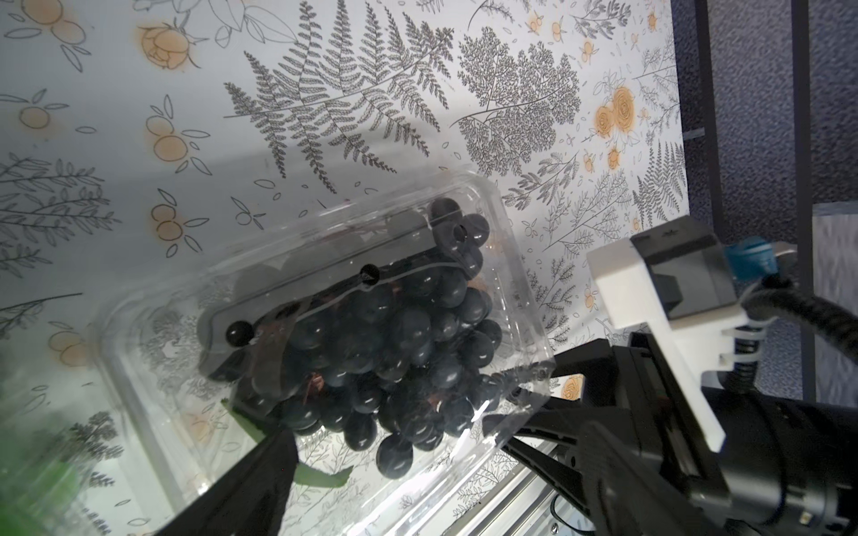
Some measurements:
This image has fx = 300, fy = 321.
Question: Tell me whether the leaf at (233, 19) sits left of the fingers. Write 1 for yes and 0 for no.
Answer: 1

Question: Advance the TCP 10 inches along its approach direction: would it remain short of the leaf at (233, 19)? Write 1 for yes and 0 for no.
Answer: 0

